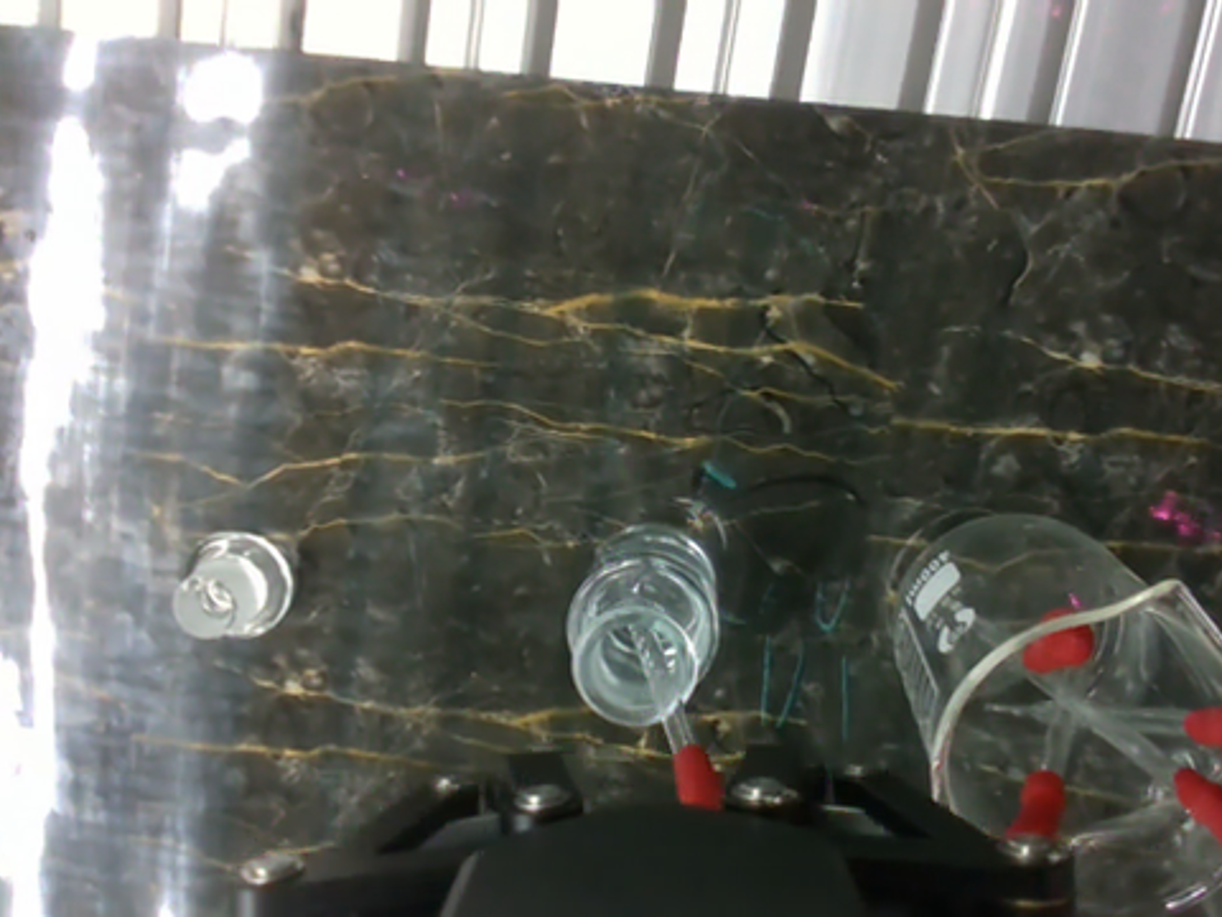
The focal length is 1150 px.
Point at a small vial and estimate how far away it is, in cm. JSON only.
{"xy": [232, 599], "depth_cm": 39.2}
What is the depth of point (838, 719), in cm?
40.2
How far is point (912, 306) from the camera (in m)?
0.371
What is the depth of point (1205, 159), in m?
0.357
